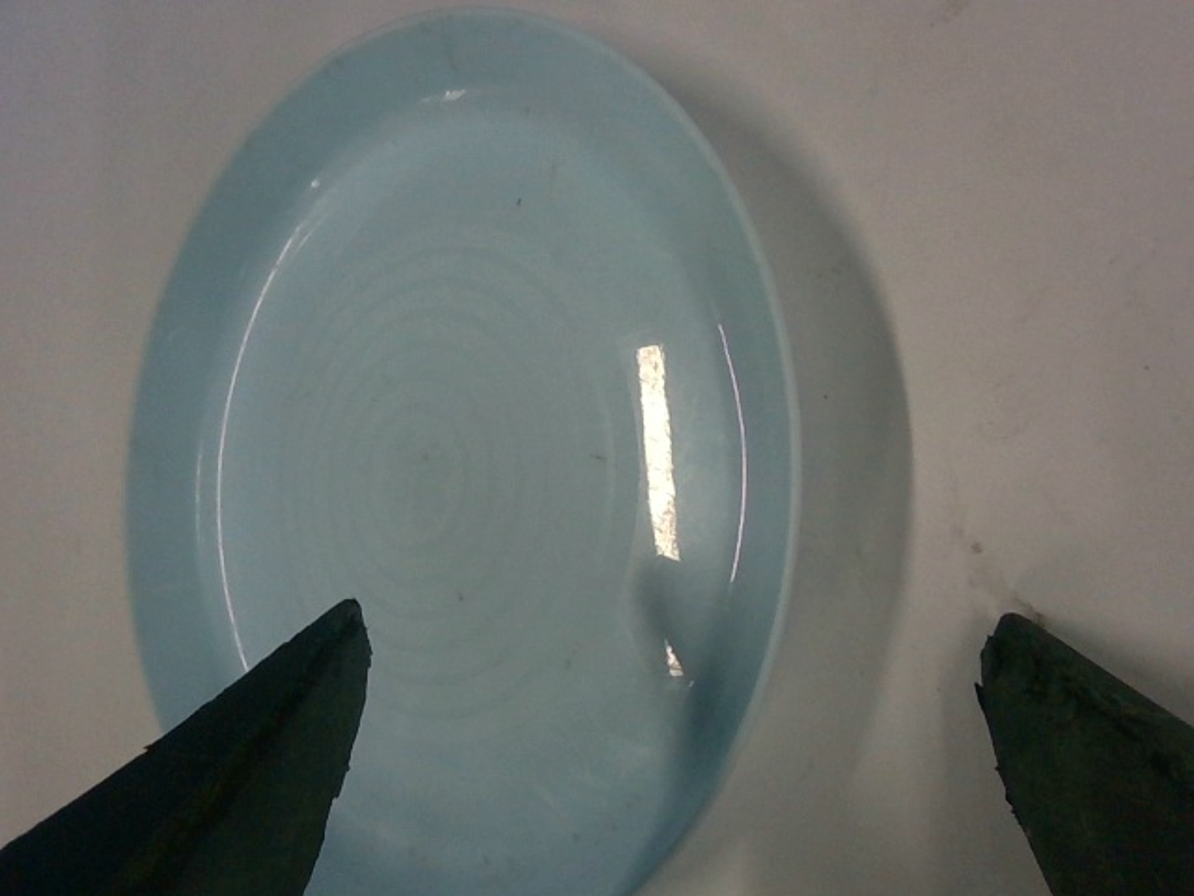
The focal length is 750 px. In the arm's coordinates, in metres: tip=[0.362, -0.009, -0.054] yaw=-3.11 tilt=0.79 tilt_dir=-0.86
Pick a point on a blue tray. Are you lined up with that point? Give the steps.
Blue tray: at (465, 450)
Spot straight below the gripper: (739, 616)
Offset right in the picture ≈ -0.062 m
Offset up in the picture ≈ 0.028 m
Picture right, in the arm's axes = (cos(yaw), sin(yaw)) = (cos(-3.11), sin(-3.11)) = (-1.000, -0.032)
Picture up, in the arm's axes = (-sin(yaw), cos(yaw)) = (0.032, -1.000)
Move = offset right · picture right + offset up · picture up = -0.062 · (-1.000, -0.032) + 0.028 · (0.032, -1.000) = (0.063, -0.026) m
New position = tip + move = (0.362, -0.009) + (0.063, -0.026) = (0.425, -0.035) m
Distance to move = √(0.063² + (-0.026)²) = 0.068 m
Lined up (within 0.02 m)? 0.068 ≥ 0.02, so no
